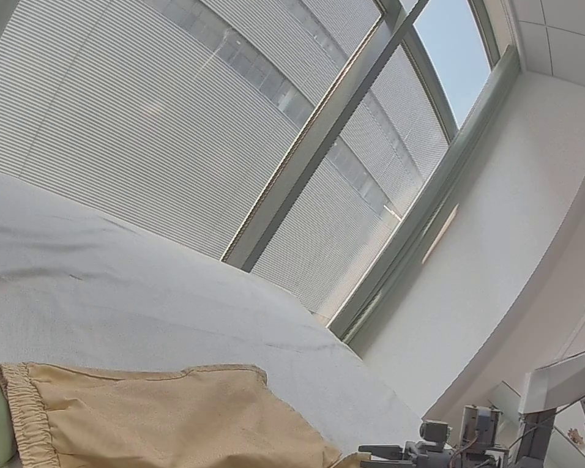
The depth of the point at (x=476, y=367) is 203.4 cm.
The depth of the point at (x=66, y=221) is 70.9 cm.
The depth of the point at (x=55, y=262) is 48.0 cm.
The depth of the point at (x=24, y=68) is 79.4 cm.
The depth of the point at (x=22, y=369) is 20.4 cm.
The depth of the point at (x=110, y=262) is 64.6 cm.
